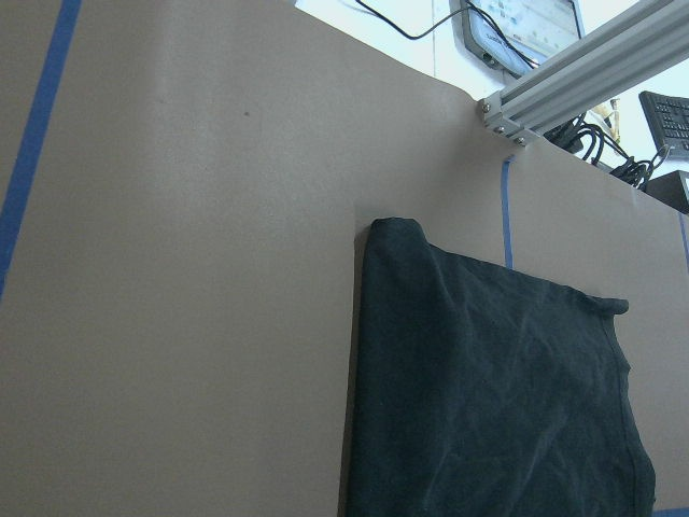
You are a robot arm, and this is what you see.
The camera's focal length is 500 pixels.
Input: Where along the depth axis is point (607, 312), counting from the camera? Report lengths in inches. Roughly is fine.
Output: roughly 21 in
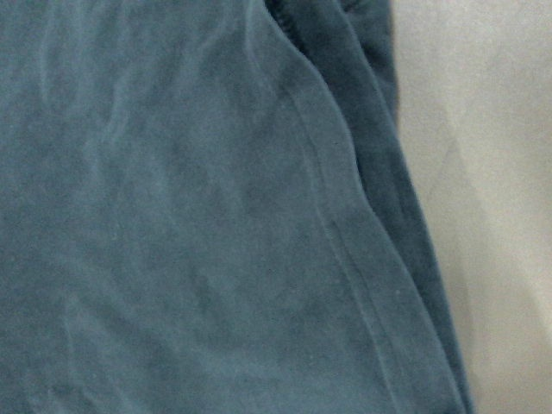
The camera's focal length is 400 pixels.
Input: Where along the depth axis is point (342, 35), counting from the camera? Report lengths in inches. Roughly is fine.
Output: roughly 5 in
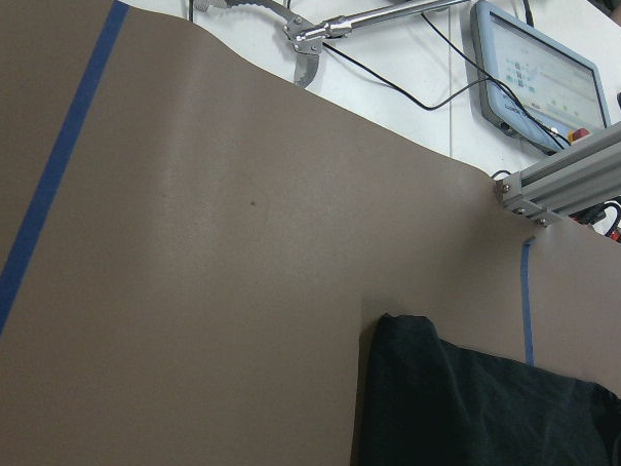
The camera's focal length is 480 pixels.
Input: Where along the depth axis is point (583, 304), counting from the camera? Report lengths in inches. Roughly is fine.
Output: roughly 19 in
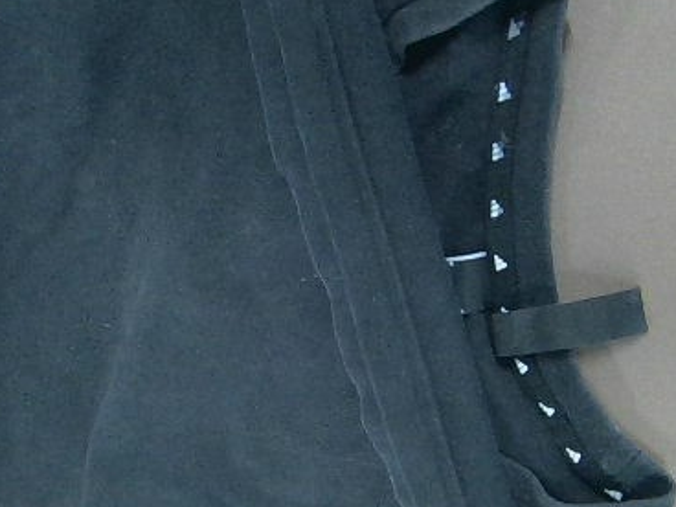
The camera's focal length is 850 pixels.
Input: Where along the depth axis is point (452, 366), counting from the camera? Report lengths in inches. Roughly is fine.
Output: roughly 11 in
